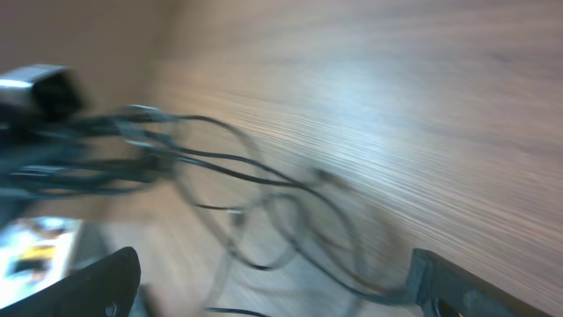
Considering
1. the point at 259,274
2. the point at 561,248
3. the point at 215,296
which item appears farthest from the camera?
the point at 215,296

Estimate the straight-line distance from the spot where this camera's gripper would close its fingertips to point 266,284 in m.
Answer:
0.25

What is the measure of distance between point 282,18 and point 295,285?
34.0 cm

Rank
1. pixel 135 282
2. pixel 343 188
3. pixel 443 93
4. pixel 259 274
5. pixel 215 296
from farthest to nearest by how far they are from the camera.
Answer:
1. pixel 215 296
2. pixel 259 274
3. pixel 343 188
4. pixel 443 93
5. pixel 135 282

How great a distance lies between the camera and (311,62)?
335mm

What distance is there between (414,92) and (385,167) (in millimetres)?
68

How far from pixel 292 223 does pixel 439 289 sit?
233mm

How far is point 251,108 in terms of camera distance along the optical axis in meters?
0.41

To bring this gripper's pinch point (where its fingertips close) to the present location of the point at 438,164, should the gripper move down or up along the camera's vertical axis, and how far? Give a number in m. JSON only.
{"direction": "up", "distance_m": 0.030}

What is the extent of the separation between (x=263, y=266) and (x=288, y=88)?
0.21m

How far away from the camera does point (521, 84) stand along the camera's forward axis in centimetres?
18.7

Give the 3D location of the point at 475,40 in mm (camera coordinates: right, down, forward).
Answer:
(148, -88, 212)

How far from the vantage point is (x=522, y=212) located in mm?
174

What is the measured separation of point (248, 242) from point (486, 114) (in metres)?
0.28

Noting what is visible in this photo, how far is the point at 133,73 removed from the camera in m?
0.78

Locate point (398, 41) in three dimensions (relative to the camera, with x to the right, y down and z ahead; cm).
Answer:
(10.9, -10.6, 25.9)

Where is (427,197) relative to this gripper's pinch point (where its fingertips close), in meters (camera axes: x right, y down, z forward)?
(0.113, -0.005, 0.120)

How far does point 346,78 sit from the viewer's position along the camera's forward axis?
0.29 metres

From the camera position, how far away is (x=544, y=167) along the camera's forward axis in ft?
0.56

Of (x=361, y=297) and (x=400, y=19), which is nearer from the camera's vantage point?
(x=361, y=297)

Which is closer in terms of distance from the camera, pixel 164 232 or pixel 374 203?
pixel 374 203

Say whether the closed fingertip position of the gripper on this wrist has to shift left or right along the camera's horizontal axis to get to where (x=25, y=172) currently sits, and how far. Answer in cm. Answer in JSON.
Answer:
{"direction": "left", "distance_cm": 14.8}

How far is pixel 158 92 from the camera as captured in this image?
71.1 centimetres

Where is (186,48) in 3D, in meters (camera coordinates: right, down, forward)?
(-0.205, -0.243, 0.634)

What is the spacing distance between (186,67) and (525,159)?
0.59 meters

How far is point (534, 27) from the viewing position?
0.19 meters

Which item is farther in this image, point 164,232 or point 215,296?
point 164,232
